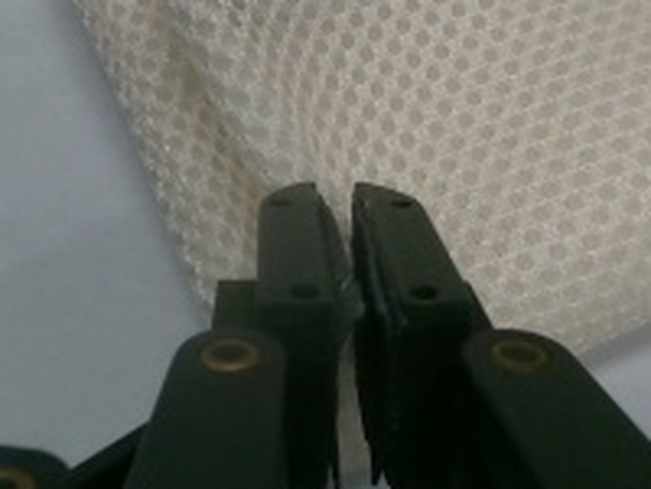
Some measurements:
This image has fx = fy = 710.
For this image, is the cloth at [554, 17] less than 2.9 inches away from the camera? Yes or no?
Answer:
No
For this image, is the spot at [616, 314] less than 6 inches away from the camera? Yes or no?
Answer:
Yes
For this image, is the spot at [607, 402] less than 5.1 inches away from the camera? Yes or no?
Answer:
Yes
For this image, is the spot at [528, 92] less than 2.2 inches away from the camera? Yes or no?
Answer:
No
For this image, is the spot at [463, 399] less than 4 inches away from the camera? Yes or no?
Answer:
Yes
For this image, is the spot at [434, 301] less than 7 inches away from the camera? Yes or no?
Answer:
Yes
